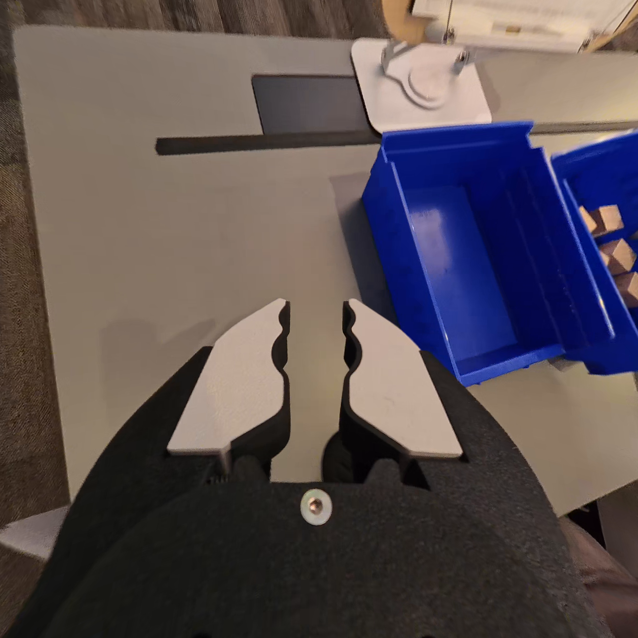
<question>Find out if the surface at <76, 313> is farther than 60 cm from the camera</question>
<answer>no</answer>
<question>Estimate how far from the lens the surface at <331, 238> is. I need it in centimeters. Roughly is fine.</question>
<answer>36 cm</answer>
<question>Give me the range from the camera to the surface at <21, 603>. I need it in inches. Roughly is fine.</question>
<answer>31 in</answer>
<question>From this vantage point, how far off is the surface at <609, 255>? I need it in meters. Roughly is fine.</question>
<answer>0.42 m</answer>
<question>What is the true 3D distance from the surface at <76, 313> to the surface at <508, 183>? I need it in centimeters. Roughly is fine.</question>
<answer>56 cm</answer>
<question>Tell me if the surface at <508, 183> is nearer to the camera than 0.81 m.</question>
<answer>yes</answer>
